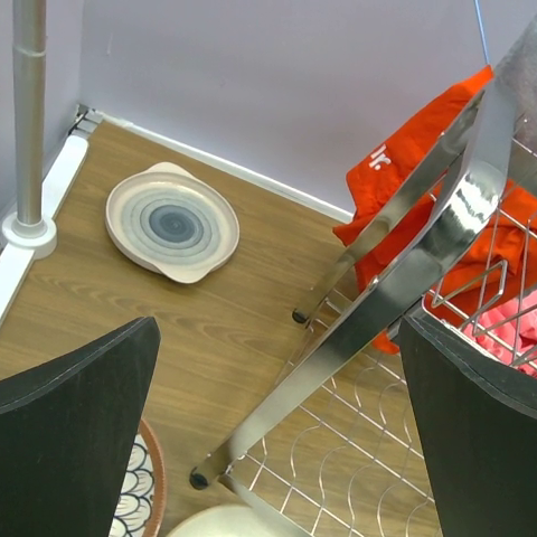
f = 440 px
Query: Tell me the distance from the viewpoint to the round glazed plate at x=171, y=223. Answer in a sentence.
Result: Measured from the camera, the round glazed plate at x=171, y=223 is 63.0 centimetres away.
Query: I'm curious how wide the round glazed plate at x=171, y=223 is. Answer in a sentence.
Result: Width-wise, the round glazed plate at x=171, y=223 comes in at 18.3 centimetres.
